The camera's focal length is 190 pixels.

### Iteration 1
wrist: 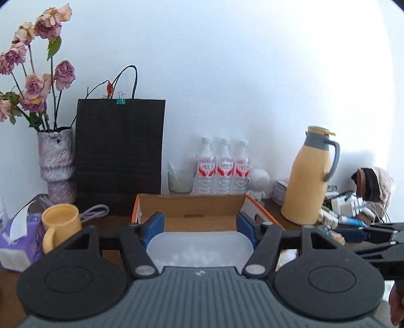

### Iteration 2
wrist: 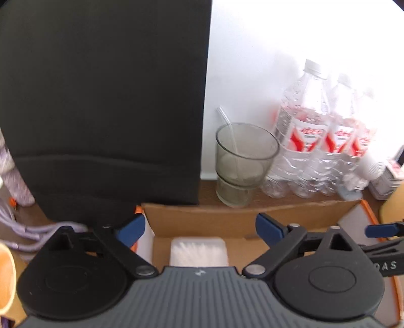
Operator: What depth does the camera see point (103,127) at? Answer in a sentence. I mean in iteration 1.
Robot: As far as I can tell, point (103,127) is 44.2 cm from the camera.
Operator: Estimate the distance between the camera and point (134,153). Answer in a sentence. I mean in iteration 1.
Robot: The range from the camera to point (134,153) is 47.3 cm.
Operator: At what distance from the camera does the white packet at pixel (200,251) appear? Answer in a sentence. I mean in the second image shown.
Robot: The camera is separated from the white packet at pixel (200,251) by 18.6 cm.
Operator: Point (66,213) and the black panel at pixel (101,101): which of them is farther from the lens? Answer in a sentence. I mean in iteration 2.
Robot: Between point (66,213) and the black panel at pixel (101,101), the greater distance from the camera belongs to point (66,213).
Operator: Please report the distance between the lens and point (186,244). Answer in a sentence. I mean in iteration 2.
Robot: As far as I can tell, point (186,244) is 19.1 cm from the camera.
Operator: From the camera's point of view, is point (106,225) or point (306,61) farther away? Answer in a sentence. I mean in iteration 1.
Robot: Of point (306,61) and point (106,225), the camera is farther from point (306,61).
